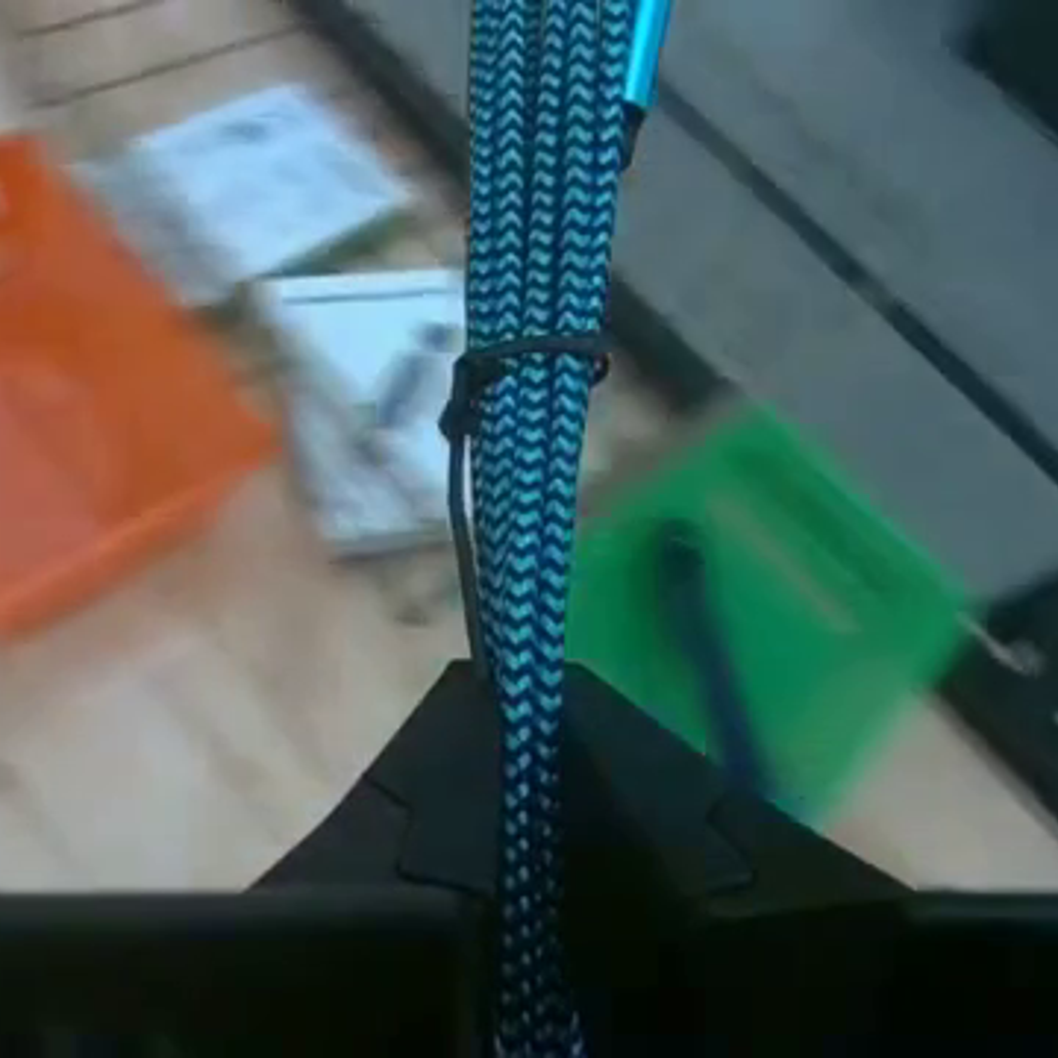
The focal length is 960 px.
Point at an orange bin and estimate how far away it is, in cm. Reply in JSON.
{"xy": [33, 430], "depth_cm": 33.8}
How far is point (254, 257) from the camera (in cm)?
37.3
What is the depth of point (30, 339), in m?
0.351
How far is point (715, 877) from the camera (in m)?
0.061
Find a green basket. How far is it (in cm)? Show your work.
Position in the image: (839, 603)
Edges: (621, 495), (901, 713)
Size in pixels = √((901 − 621)² + (713 − 495)²) = 355 px
Actual size ≈ 12.1 cm
Depth = focal length × actual size ÷ size in pixels = 960 × 12.1 ÷ 355 = 32.7 cm
